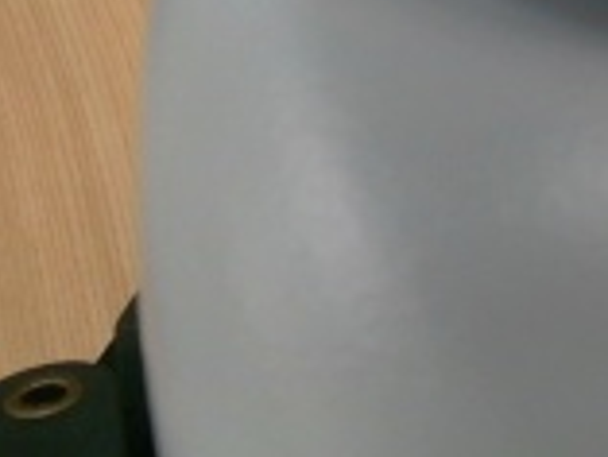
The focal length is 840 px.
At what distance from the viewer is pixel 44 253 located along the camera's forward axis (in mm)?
283

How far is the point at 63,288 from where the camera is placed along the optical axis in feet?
0.90

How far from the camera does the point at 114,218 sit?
28.6cm

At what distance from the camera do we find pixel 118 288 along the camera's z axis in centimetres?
27.2

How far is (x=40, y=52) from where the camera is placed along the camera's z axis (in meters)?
0.33

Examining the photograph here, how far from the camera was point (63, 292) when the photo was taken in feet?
0.90

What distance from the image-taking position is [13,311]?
0.27m

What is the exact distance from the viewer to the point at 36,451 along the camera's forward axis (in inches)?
2.83

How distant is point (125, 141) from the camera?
0.997ft
